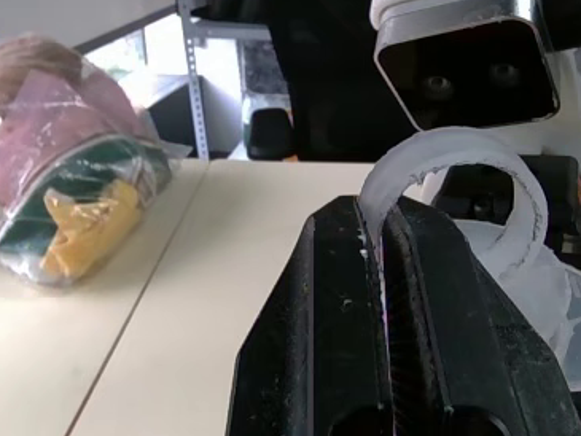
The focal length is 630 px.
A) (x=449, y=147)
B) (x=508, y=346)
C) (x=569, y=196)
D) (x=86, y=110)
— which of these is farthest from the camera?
(x=86, y=110)

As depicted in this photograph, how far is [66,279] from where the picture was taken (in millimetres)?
499

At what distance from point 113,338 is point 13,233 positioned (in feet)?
0.404

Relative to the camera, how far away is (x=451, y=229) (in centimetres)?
8.2

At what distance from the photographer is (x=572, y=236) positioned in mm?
170

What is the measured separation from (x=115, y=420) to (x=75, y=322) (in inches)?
4.28

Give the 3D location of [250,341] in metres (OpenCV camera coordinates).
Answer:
(-0.004, 0.013, 0.070)

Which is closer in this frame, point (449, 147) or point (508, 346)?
point (508, 346)

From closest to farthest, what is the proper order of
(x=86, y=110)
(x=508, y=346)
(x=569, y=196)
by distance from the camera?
1. (x=508, y=346)
2. (x=569, y=196)
3. (x=86, y=110)

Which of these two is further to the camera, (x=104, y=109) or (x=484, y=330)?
(x=104, y=109)

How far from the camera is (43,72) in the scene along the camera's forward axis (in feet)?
1.746

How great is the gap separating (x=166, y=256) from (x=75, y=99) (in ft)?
0.508

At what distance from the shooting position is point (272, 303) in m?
0.074

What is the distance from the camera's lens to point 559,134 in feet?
0.584

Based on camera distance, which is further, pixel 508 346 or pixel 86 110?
pixel 86 110

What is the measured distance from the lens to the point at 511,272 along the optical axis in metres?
0.111

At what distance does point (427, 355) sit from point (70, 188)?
47.9cm

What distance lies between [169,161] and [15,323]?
227 mm

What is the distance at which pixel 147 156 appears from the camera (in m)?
0.577

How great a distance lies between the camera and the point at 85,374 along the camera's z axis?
41.9 cm

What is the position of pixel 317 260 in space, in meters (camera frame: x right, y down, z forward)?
(0.003, 0.005, 0.077)

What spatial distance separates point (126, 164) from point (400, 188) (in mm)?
480

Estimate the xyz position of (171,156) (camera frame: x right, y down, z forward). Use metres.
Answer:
(-0.120, -0.063, 0.640)
